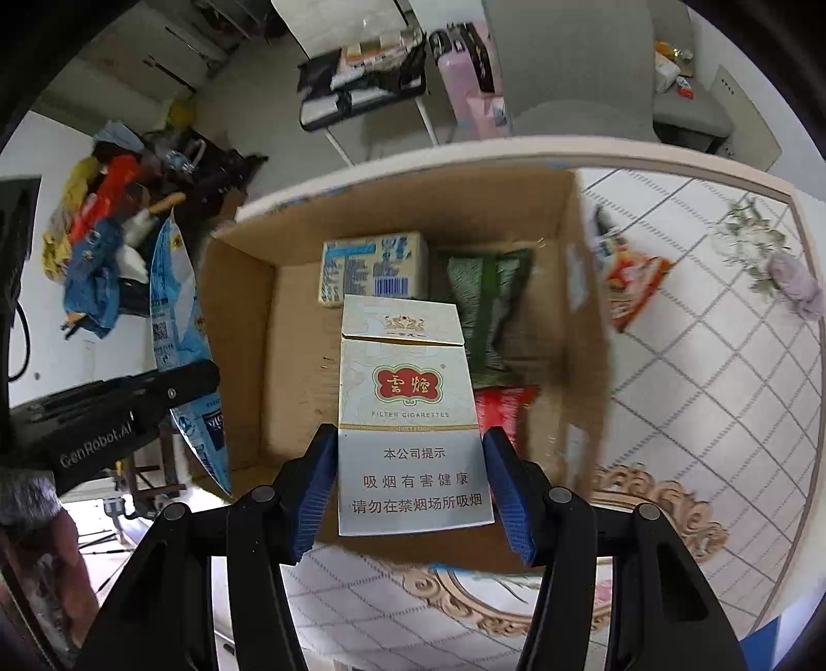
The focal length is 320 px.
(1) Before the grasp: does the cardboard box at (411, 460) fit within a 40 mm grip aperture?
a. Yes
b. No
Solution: b.
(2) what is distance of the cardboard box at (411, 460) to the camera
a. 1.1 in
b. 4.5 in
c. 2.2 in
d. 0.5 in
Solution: b.
